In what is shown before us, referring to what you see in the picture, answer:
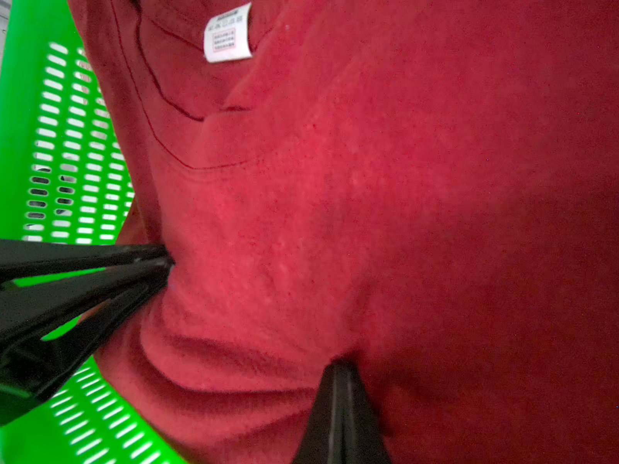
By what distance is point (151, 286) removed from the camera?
0.15 meters

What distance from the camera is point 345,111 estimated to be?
0.08m

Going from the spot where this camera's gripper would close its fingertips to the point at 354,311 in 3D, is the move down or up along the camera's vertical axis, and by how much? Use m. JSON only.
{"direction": "up", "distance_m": 0.023}

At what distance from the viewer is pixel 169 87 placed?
145mm

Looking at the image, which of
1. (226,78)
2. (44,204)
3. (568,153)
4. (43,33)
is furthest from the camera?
(44,204)

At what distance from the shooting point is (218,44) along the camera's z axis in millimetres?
125

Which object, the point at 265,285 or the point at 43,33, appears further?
the point at 43,33

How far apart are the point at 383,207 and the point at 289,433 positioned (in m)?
0.10

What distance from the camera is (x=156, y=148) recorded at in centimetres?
15.1

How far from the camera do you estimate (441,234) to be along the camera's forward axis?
0.08 m

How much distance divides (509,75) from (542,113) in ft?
0.04

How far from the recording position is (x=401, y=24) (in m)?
0.07

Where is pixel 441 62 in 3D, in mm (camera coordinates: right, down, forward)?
(36, -43, 68)

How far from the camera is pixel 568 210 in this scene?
6.0 centimetres

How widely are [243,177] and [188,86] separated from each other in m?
0.07

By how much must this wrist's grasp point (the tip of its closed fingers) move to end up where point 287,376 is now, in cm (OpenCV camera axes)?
(-1.9, 0.8, 1.9)

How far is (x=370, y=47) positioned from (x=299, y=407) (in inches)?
5.04

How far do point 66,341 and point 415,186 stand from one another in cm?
17.2

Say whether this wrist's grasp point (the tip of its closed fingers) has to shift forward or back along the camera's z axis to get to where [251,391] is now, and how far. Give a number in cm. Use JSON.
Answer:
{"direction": "forward", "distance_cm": 2.9}

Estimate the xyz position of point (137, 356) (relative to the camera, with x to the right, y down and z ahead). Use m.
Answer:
(-0.098, 0.067, 0.160)

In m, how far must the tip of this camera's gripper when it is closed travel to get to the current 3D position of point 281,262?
0.04

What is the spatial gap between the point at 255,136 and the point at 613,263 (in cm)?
11.8

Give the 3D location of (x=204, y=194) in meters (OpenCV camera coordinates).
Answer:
(-0.048, -0.016, 0.126)

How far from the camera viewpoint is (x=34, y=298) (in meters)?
0.11

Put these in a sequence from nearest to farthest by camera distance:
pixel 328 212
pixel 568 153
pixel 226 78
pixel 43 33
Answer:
pixel 568 153, pixel 328 212, pixel 226 78, pixel 43 33

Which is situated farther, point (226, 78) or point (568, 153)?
point (226, 78)

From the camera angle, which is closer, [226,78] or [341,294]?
[341,294]
